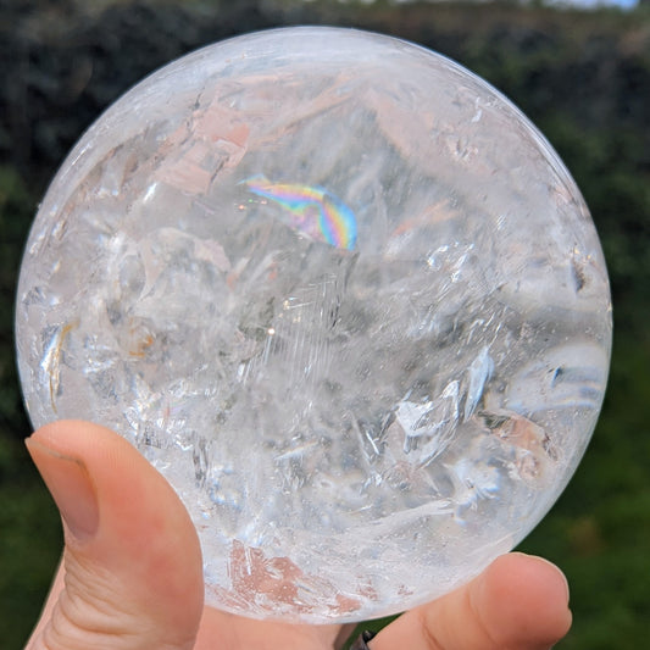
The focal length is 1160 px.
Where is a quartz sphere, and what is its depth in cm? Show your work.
Position in the image: (325, 315)
Edges: (120, 100), (529, 529)
Span in the image = sqrt((529 - 120)^2 + (529 - 100)^2) = 593 px
True span ≈ 8.2 cm
Depth = focal length * true span / span in the image = 1160 * 8.2 / 593 = 16.0 cm
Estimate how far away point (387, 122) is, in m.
0.162
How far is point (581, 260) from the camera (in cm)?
17.1
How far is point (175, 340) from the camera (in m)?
0.156
